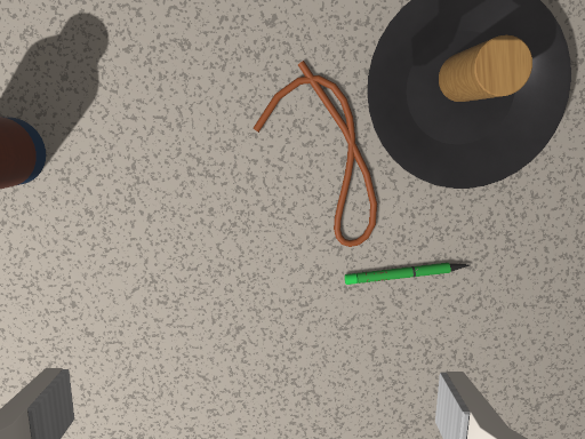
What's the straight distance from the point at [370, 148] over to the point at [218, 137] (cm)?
Approximately 12.5 cm

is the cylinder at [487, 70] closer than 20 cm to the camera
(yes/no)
No

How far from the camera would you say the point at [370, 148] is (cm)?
Approximately 36.7 cm

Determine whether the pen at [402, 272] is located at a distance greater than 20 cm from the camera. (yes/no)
Yes

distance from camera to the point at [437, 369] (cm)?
Approximately 41.0 cm

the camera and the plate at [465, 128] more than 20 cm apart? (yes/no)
Yes

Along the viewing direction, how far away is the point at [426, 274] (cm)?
Approximately 38.2 cm

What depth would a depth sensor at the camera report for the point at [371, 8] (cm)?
Approximately 34.6 cm

